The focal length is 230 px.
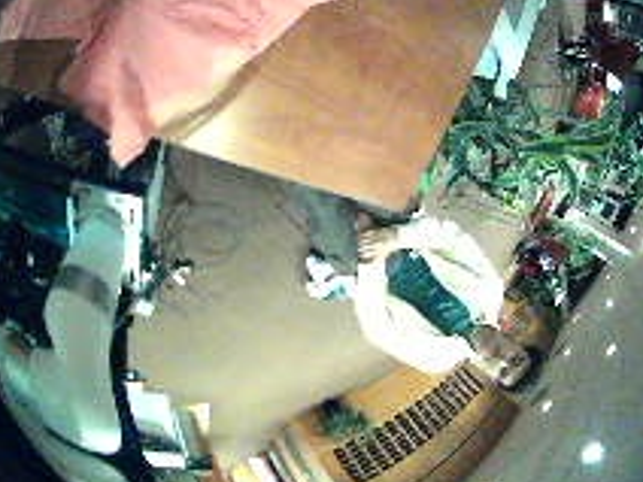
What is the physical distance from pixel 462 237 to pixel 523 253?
17.843 ft

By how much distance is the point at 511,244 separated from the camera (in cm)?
359.1

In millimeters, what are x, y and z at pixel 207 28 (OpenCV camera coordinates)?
(-140, -221, 170)

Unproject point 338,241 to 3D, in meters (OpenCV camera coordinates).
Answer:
(0.054, 0.001, 0.757)

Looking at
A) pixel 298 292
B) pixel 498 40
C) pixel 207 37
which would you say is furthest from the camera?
pixel 298 292

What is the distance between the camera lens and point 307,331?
2.074 m

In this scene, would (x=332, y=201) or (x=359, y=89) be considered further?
(x=332, y=201)

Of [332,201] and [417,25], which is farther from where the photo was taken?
[332,201]

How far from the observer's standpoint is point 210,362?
1809mm

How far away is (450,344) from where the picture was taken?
0.711 metres

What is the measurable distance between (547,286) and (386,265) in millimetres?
6815

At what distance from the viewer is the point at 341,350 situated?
264.1cm

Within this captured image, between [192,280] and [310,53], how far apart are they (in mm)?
1374

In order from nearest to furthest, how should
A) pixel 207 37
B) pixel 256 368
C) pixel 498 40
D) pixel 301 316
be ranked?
1. pixel 207 37
2. pixel 498 40
3. pixel 301 316
4. pixel 256 368

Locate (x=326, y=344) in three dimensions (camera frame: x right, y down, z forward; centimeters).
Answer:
(2.5, 108.9, 237.1)

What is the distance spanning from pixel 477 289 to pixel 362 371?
11.136 ft

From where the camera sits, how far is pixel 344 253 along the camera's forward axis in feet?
2.561

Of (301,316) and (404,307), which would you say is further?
(301,316)

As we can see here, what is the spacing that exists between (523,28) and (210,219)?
1.883 meters

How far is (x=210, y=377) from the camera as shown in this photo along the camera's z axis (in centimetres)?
195.3

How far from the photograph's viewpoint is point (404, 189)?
17.32 inches

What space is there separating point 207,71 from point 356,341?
2.883 metres

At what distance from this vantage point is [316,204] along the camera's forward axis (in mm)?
692
